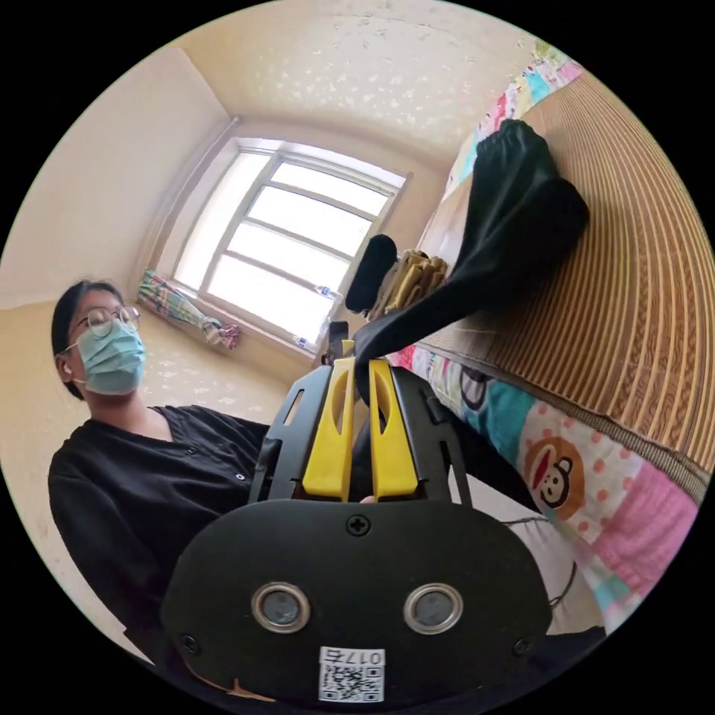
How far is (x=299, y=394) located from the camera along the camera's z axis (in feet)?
0.31

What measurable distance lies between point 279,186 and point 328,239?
0.78 metres

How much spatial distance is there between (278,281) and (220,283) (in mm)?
646

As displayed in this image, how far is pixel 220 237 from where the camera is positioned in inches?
61.97

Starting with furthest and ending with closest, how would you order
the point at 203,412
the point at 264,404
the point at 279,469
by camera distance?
the point at 264,404
the point at 203,412
the point at 279,469

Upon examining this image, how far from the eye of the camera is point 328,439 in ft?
0.25

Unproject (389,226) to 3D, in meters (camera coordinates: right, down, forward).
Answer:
(0.240, -1.051, 1.362)

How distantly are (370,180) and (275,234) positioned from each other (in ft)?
3.17

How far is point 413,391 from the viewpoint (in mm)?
94

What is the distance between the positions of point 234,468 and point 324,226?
1.86 m

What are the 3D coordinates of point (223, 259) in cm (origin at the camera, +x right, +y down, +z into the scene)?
(-129.7, -103.2, 162.4)

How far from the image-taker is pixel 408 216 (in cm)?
131.7

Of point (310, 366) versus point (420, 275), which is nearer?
point (420, 275)

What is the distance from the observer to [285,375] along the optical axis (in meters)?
1.63

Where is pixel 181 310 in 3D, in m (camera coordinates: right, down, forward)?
(-1.598, -0.509, 1.454)

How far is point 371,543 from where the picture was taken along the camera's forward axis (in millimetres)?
40

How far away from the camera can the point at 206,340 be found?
5.285 ft

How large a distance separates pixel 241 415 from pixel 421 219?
1.79 metres

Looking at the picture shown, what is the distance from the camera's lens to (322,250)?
159.0 cm

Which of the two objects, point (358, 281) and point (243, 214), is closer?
point (358, 281)

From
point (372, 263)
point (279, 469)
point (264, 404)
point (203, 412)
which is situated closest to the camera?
point (279, 469)

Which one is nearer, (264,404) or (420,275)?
(420,275)

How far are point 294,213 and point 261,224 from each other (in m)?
0.33
